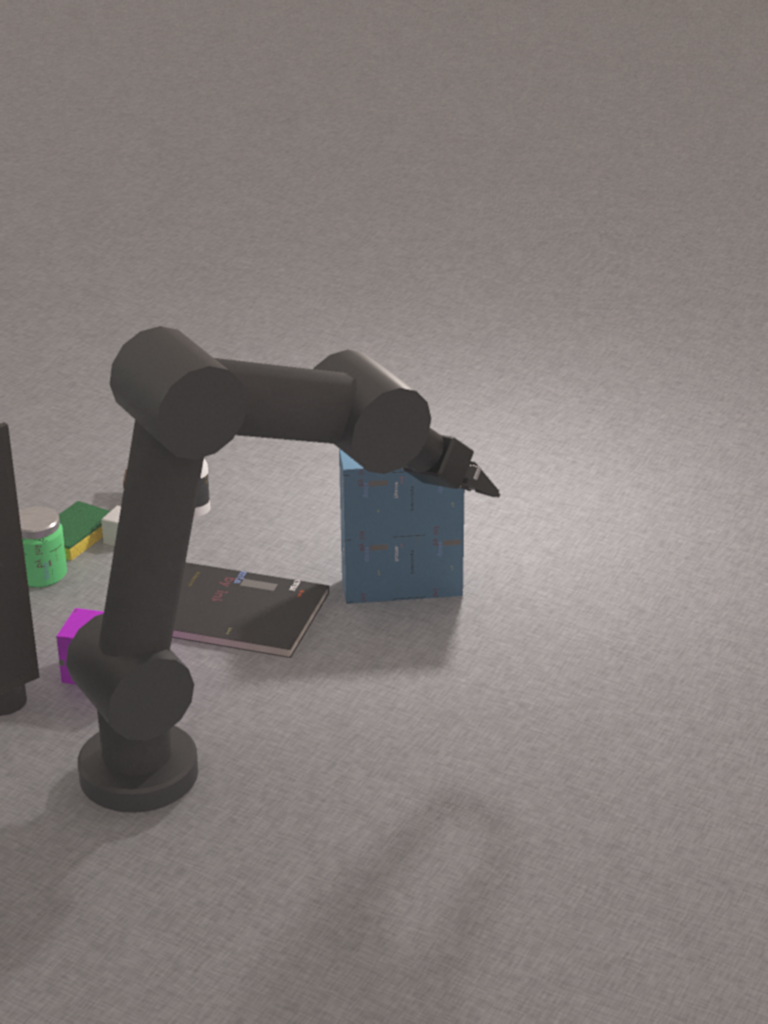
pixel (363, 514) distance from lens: 2.53 metres
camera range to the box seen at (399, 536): 2.56 metres
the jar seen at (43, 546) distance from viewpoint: 2.61 metres
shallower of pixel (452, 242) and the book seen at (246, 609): The book seen at (246, 609)
